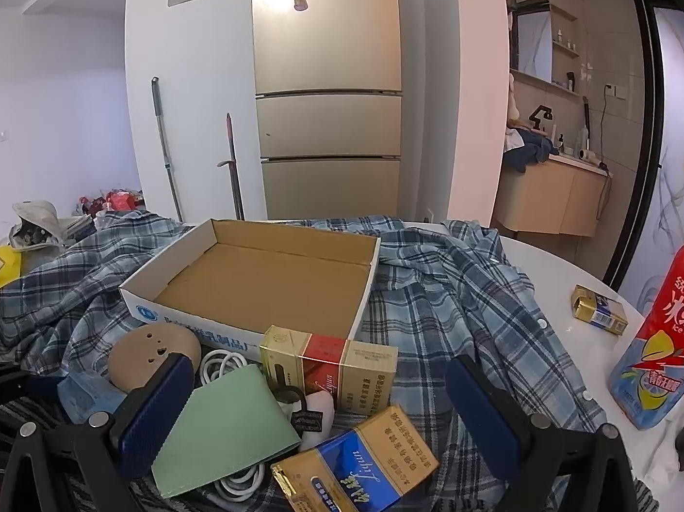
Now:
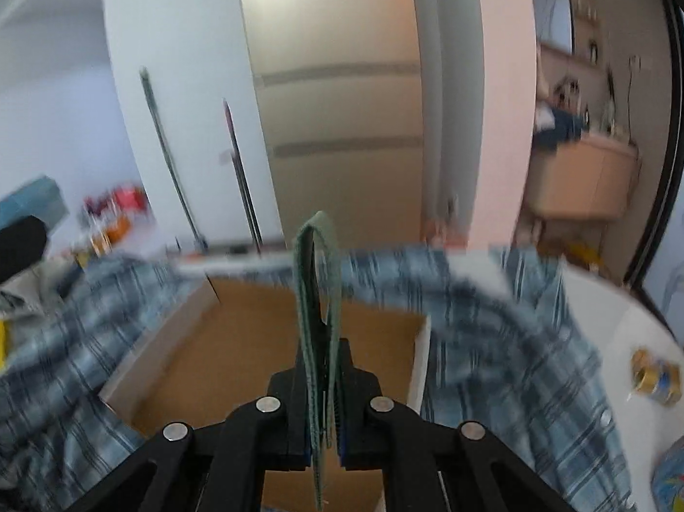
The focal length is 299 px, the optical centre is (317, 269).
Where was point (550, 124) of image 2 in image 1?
[520, 143]
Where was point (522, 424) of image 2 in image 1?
[458, 312]
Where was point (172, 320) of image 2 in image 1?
[185, 241]
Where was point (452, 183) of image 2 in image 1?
[429, 201]
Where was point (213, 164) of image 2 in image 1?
[210, 172]
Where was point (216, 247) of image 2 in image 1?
hidden
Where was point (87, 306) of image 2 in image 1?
[106, 239]
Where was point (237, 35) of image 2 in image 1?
[244, 54]
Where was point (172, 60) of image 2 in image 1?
[182, 71]
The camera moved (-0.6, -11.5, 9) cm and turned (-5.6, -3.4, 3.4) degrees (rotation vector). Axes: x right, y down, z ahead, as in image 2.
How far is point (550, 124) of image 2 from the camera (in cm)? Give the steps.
In image 1: (520, 143)
Lens distortion: too large to triangulate
Depth ≈ 78.7 cm
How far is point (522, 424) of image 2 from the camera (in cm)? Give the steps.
In image 1: (458, 312)
Lens distortion: too large to triangulate
Depth ≈ 16.9 cm
